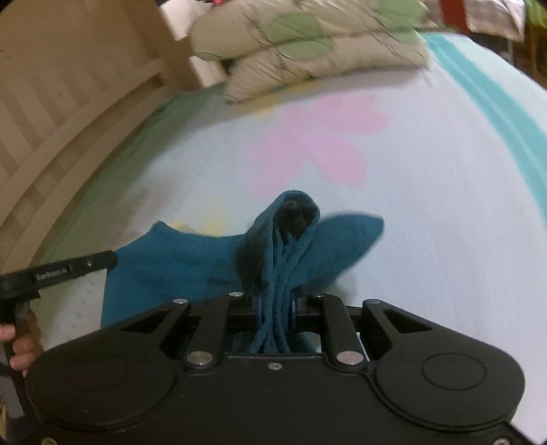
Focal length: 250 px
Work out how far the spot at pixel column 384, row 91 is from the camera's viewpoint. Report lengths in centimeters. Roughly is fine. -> About 44cm
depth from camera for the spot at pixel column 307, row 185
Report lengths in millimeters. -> About 354mm
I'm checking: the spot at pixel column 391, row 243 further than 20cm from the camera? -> Yes
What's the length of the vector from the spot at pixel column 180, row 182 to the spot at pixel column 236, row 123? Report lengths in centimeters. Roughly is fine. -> About 22cm
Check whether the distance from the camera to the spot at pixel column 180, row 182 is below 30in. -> Yes
